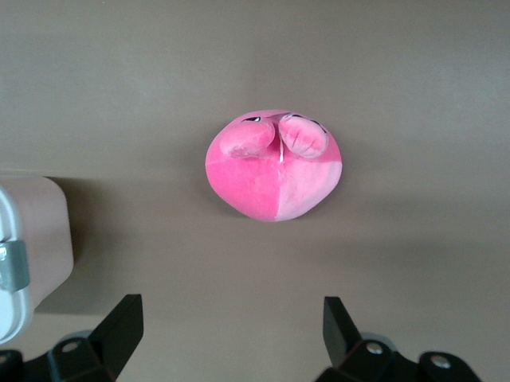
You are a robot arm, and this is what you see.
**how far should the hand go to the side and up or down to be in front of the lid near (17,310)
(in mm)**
left: 302, down: 123

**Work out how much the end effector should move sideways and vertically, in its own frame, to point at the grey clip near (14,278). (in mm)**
left: 295, down: 75

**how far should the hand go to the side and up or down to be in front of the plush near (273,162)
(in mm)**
right: 32, up: 71

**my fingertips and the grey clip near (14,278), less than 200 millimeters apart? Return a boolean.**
false

